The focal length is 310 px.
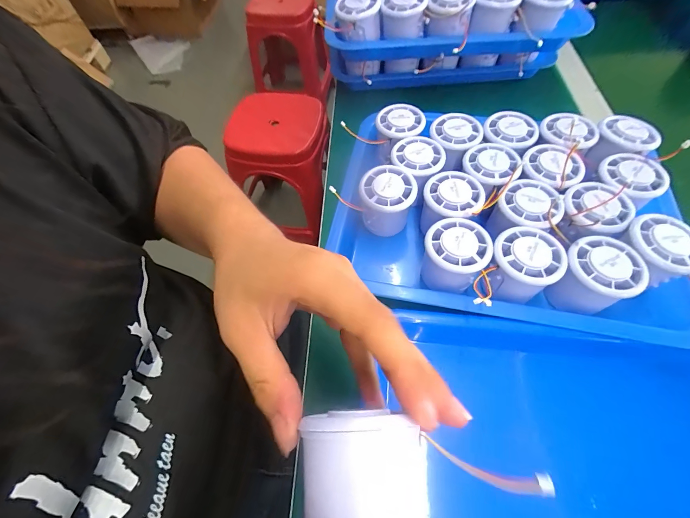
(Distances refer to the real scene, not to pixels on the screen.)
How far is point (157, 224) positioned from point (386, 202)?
0.788 ft

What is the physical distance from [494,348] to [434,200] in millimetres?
146

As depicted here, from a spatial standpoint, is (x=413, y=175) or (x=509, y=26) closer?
(x=413, y=175)

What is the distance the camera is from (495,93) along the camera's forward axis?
1.587 ft

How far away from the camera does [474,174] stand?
1.022 ft

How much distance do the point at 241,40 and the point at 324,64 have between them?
0.58 meters

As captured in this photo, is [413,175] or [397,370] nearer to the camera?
[397,370]

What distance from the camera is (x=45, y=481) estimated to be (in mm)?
187

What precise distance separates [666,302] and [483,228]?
161mm

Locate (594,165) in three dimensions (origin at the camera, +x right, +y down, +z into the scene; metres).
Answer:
(0.258, -0.096, 0.325)

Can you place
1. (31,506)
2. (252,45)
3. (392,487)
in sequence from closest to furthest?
(392,487)
(31,506)
(252,45)

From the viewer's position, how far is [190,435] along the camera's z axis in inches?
10.42

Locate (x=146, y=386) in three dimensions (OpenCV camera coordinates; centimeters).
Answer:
(-16.7, 10.7, 26.3)

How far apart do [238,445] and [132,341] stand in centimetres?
12.5

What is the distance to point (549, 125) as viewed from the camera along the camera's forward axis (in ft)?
1.11

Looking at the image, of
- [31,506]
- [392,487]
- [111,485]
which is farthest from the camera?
[111,485]

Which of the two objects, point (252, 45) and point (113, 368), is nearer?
point (113, 368)

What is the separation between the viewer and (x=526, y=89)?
18.53 inches

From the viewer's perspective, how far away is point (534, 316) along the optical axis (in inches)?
10.33

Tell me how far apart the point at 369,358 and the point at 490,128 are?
0.964 ft

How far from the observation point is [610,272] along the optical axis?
0.25 metres

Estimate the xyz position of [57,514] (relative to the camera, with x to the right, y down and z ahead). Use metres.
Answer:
(-0.172, 0.153, 0.188)

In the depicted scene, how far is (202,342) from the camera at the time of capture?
12.00 inches
